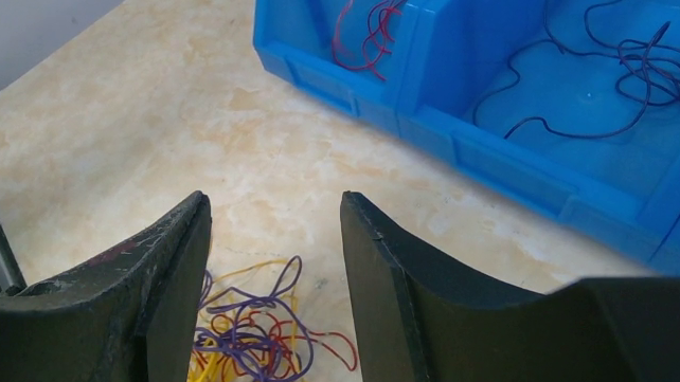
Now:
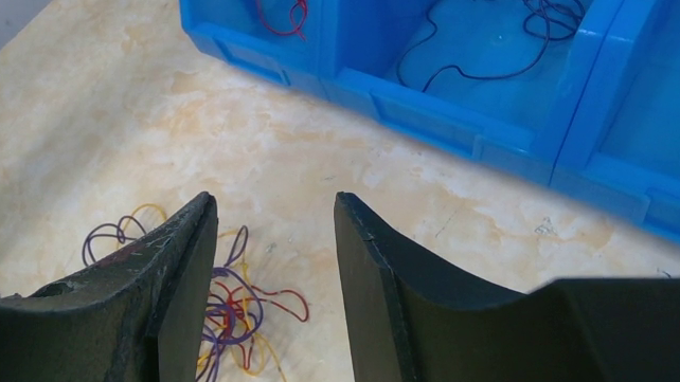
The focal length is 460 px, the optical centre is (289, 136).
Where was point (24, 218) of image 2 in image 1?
[65, 214]
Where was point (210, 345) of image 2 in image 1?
[250, 379]
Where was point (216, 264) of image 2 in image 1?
[262, 292]
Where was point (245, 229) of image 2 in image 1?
[298, 260]
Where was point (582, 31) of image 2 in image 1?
out of view
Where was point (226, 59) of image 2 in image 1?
[293, 81]
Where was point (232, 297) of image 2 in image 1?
[279, 332]
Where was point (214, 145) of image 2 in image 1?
[269, 167]
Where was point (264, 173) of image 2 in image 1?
[320, 203]
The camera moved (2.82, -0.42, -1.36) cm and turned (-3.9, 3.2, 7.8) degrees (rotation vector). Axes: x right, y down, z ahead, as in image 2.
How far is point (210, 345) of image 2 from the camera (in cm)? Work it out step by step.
Match in image 1: (250, 379)
Lens distortion: small
Corrected for the turn = (250, 379) rotated by (3.9, -3.2, -7.8) degrees = (256, 346)
Disparity in x = 256 - 210 = 46 px
Pixels from centre = 256 - 289 = -33 px
Depth = (focal length * move right - pixels from centre * move ahead) / disparity = (460 * 2.82 - (-33) * (-1.36)) / 46 = (1297.2 - 44.88) / 46 = 1252.32 / 46 = 27.2 cm
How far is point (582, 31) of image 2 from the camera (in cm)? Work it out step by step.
Match in image 1: out of view, so can't triangulate
Estimated depth: about 20.0 cm
